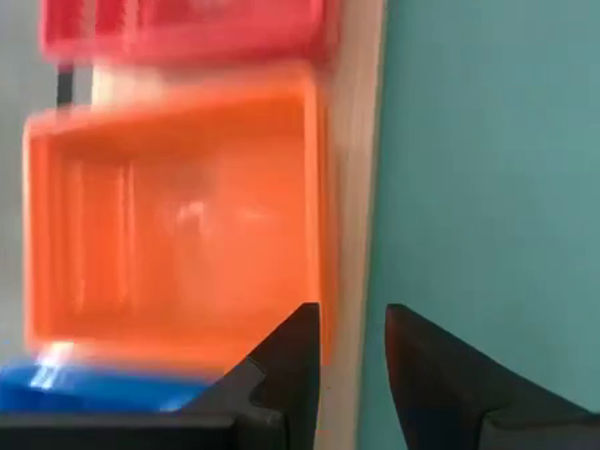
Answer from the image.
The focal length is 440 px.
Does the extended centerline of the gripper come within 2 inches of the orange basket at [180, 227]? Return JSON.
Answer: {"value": false}
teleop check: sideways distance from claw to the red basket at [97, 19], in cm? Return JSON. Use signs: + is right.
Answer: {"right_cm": -13.4}
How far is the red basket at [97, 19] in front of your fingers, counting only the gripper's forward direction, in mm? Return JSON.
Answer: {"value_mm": 177}
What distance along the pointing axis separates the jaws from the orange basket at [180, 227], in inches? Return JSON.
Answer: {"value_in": 6.4}
